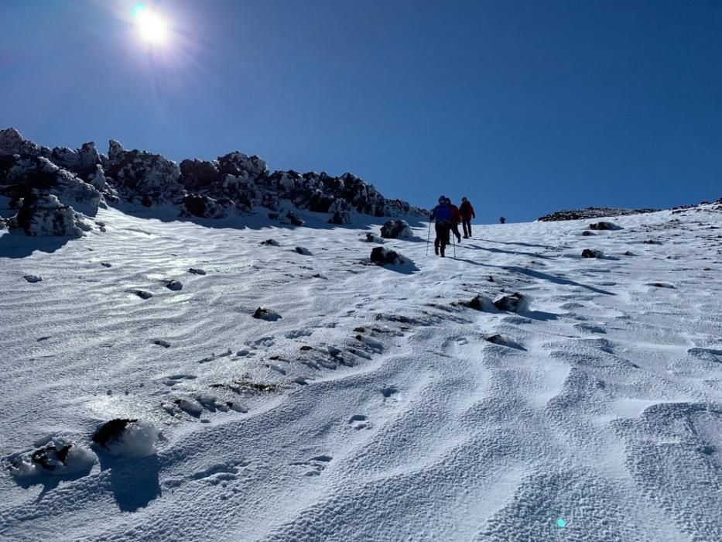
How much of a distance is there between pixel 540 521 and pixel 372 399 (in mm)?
1198

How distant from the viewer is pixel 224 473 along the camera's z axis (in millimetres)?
1856

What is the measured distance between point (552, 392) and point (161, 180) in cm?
2068

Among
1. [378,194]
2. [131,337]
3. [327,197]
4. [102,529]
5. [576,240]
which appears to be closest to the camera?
[102,529]

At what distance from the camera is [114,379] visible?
2.85 m

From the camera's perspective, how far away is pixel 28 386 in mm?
2691

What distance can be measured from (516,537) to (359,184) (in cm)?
2617

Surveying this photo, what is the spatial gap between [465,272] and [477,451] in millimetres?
5811

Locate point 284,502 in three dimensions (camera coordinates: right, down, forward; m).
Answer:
(-0.32, 0.96, 1.67)

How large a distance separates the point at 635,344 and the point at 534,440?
2.16 m

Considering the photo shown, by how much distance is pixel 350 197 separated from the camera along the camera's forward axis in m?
26.2

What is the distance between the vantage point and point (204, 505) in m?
1.66

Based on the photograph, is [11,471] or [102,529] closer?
[102,529]

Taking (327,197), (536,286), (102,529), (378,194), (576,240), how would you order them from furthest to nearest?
1. (378,194)
2. (327,197)
3. (576,240)
4. (536,286)
5. (102,529)

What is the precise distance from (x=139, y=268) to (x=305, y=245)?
5.25 m

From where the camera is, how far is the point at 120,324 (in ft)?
13.1

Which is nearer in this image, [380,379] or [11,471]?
[11,471]

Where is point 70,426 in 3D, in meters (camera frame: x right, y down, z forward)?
(-1.61, 0.86, 2.22)

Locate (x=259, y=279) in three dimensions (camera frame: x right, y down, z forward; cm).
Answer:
(-157, 14, 625)

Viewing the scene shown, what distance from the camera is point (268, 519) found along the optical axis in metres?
1.58

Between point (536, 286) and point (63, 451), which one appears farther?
point (536, 286)

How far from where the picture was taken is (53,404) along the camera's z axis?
2.47 m

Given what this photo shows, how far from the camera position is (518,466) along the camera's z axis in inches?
73.7
